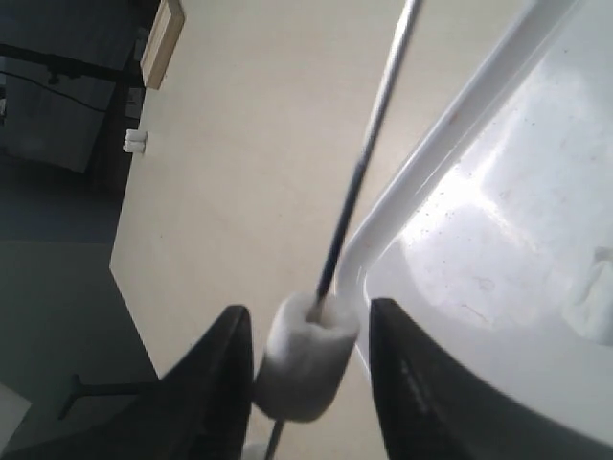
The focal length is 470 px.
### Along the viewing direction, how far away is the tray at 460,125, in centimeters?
22.4cm.

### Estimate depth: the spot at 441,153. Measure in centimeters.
23.2cm.

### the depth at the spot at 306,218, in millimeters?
328mm.

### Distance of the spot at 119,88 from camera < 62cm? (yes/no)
No.

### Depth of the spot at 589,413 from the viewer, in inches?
6.6in.

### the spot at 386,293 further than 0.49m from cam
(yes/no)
No.

